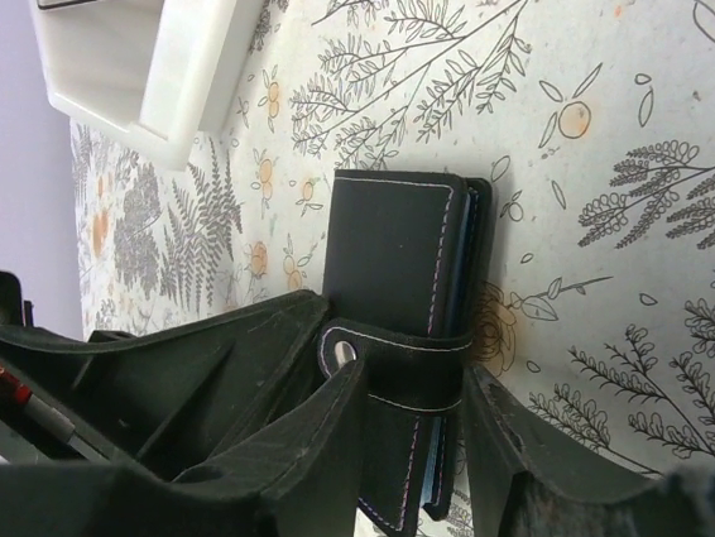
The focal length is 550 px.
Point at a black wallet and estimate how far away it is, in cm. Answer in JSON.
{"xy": [409, 239], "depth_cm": 15.8}
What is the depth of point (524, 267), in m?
0.150
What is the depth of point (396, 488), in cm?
15.8
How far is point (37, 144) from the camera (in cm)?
66.5
